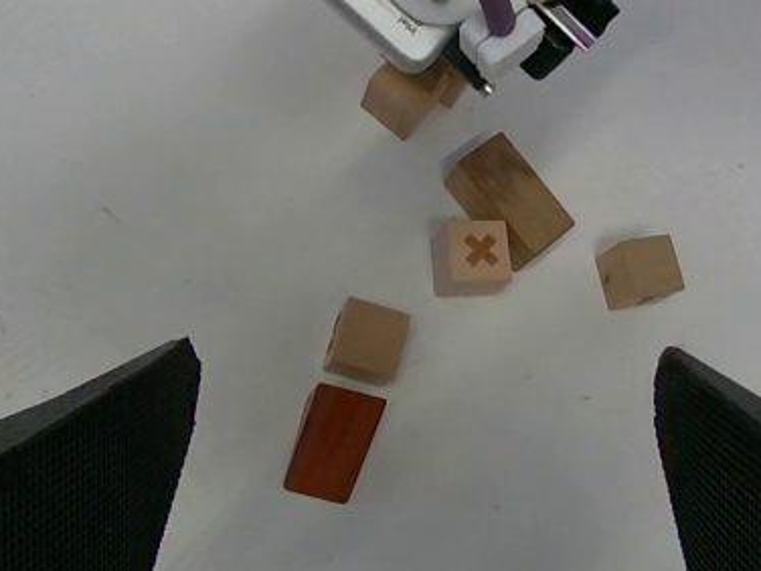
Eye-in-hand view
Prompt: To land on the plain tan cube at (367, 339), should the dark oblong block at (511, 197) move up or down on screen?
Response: down

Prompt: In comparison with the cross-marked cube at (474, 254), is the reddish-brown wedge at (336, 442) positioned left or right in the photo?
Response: left

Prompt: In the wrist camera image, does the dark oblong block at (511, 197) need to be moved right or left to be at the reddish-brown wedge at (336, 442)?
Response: left

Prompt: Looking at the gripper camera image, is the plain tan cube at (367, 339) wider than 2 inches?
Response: no

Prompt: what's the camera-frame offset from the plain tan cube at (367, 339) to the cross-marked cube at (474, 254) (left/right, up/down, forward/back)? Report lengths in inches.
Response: 1.9 inches to the right / 1.5 inches up / 1.0 inches forward

